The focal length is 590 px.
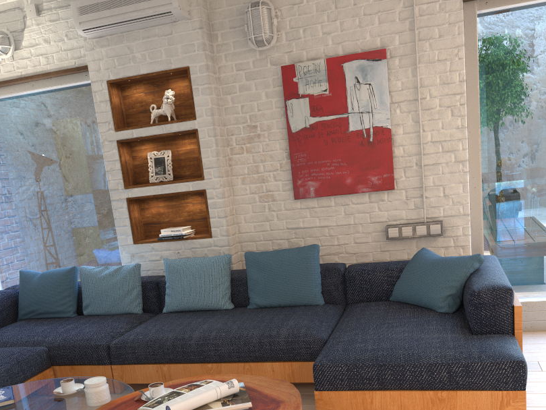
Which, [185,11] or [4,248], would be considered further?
[4,248]

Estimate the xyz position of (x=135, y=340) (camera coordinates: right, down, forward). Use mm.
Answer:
(-877, 861, 3658)

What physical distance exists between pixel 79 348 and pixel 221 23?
2542mm

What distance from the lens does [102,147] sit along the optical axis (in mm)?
4741

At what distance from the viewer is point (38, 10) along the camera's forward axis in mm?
4971

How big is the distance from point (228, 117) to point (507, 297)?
252 cm

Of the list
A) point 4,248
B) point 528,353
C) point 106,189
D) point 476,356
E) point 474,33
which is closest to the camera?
point 476,356

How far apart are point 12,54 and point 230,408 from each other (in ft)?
13.1

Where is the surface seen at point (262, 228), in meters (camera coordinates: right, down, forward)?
(-0.08, 0.19, 4.64)

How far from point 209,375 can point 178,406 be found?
0.59 m

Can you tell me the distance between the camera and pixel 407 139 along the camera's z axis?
169 inches

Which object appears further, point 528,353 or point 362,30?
point 362,30

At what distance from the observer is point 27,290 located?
4.58 m

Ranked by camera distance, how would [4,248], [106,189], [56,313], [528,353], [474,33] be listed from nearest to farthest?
[528,353] < [474,33] < [56,313] < [106,189] < [4,248]

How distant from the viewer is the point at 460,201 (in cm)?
423

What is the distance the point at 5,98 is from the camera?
5.25 metres

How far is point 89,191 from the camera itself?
512 cm

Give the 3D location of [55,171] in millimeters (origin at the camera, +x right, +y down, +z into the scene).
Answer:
(-1878, -278, 5187)

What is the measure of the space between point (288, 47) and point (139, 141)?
138 cm

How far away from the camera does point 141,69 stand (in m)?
4.60

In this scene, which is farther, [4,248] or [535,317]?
[4,248]

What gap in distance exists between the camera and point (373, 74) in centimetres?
429

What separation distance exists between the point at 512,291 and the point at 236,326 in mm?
1609
